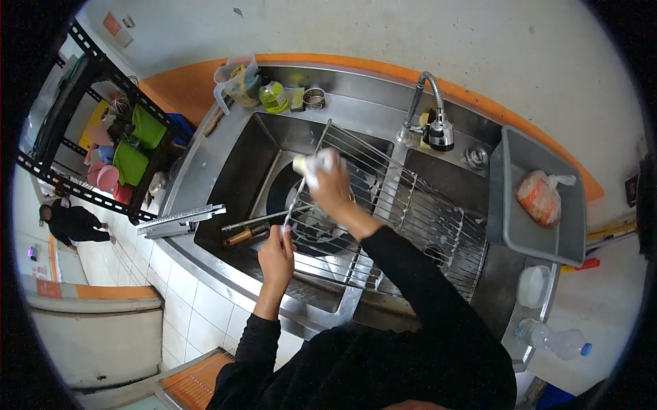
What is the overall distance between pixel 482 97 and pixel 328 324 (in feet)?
2.469

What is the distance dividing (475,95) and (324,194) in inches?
20.10

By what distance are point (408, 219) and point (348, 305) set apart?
0.271 meters

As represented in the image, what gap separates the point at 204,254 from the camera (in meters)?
0.546

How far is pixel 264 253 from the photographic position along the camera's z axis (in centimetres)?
38.1

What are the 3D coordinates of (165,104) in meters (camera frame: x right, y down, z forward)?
(-1.263, -0.765, 1.052)

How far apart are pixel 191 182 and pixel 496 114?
3.404 feet

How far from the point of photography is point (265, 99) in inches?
23.72

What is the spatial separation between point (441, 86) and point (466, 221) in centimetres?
48.5

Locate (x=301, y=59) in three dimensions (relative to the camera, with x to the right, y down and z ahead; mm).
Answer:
(-99, -458, 529)

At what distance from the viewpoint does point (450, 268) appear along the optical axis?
2.039 ft

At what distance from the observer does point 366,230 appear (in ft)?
1.272

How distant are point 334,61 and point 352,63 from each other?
0.060 m

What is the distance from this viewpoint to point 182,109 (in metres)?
1.134

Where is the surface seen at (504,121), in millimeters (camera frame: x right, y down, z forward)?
(510, -254, 427)

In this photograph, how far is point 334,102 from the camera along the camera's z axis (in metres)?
0.642

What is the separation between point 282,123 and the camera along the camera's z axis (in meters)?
0.830

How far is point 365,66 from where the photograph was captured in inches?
19.66
